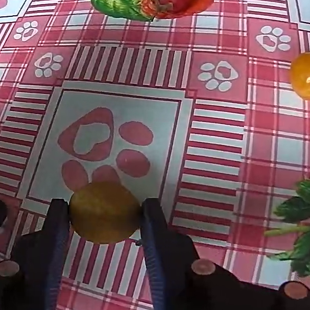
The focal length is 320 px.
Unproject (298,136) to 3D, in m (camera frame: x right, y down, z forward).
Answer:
(0.067, -0.007, 0.134)

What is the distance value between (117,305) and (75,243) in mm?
33

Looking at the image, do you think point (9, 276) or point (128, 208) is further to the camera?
point (128, 208)

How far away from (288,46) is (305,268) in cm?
11.0

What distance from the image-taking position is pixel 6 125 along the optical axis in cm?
16.2

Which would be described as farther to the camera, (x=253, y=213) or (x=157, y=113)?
(x=157, y=113)

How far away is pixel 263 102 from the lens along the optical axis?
14.2cm

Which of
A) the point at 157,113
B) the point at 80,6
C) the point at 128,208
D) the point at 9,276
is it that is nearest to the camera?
the point at 9,276

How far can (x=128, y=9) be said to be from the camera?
17.7 cm

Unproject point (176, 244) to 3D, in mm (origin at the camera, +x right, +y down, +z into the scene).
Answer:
(7, 28, 95)

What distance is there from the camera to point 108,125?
0.495ft

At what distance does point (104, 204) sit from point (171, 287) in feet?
0.146

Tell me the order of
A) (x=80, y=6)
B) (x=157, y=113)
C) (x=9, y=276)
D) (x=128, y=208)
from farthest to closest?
1. (x=80, y=6)
2. (x=157, y=113)
3. (x=128, y=208)
4. (x=9, y=276)

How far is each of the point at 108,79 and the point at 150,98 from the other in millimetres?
26

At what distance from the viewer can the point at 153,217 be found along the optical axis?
109 millimetres

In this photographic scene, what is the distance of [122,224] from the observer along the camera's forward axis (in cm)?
11.4

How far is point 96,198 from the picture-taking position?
0.372 feet

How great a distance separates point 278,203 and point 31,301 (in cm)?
10.1

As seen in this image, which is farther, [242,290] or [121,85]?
[121,85]

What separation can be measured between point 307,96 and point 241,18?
0.061m

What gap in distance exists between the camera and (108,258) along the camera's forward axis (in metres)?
0.128

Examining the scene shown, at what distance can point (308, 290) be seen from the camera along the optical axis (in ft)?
0.246

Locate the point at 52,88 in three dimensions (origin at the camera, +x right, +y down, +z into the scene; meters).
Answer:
(-0.056, -0.037, 0.165)
